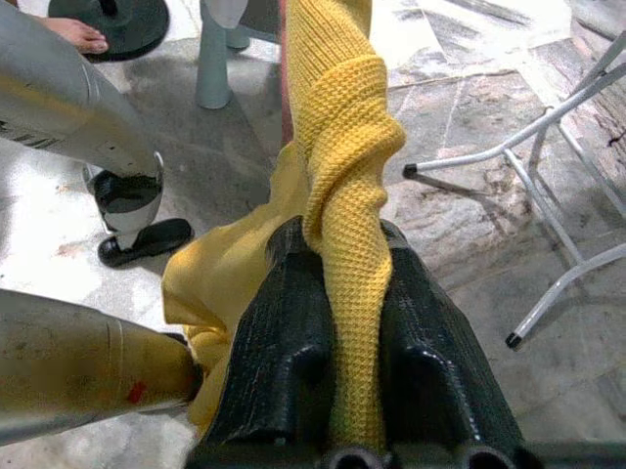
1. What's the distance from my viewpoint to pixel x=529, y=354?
approximately 901 mm
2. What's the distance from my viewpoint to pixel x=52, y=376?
approximately 251 mm
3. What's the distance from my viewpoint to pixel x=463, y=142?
approximately 1102 mm
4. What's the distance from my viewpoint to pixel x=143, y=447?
approximately 688 mm
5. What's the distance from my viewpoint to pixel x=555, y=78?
approximately 1294 mm
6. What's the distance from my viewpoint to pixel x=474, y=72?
approximately 1223 mm
